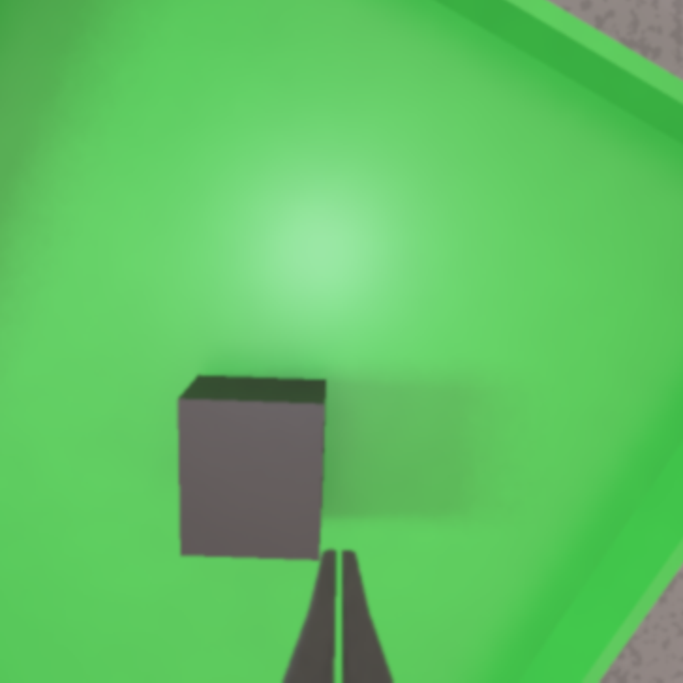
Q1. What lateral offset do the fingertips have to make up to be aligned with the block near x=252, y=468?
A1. 22 millimeters to the left

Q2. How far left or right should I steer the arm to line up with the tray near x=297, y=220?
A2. 12 millimeters to the left

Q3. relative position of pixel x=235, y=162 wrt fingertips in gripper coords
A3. 28 millimeters to the left, 72 millimeters up, 70 millimeters forward

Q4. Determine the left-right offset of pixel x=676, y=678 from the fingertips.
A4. 109 millimeters to the right

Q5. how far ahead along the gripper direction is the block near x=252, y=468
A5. around 49 millimeters

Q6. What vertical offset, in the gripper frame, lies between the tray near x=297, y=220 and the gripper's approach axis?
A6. 57 millimeters up

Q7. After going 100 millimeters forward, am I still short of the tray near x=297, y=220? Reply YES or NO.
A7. NO

